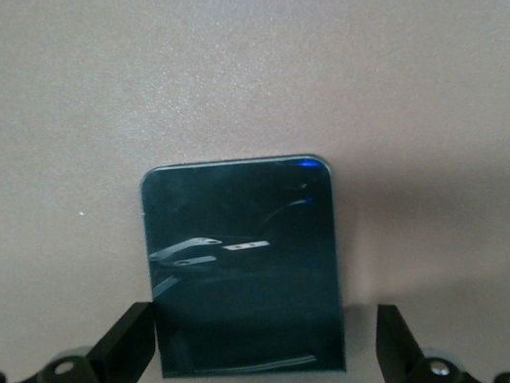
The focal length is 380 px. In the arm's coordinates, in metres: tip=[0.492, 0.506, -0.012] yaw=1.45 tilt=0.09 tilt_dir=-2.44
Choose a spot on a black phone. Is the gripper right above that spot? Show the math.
Black phone: at (245, 263)
Where the gripper would land: (270, 314)
Offset right in the image ~ -0.006 m
Offset up in the image ~ 0.028 m
Image right, in the arm's axes = (cos(yaw), sin(yaw)) = (cos(1.45), sin(1.45)) = (0.121, 0.993)
Image up, in the arm's axes = (-sin(yaw), cos(yaw)) = (-0.993, 0.121)
Move = offset right * image right + offset up * image up = -0.006 * (0.121, 0.993) + 0.028 * (-0.993, 0.121) = (-0.029, -0.003) m
New position = tip + move = (0.492, 0.506) + (-0.029, -0.003) = (0.463, 0.503) m
Length of the move = sqrt((-0.029)**2 + (-0.003)**2) = 0.029 m
Lined up (within 0.02 m)? 0.029 >= 0.02, so no
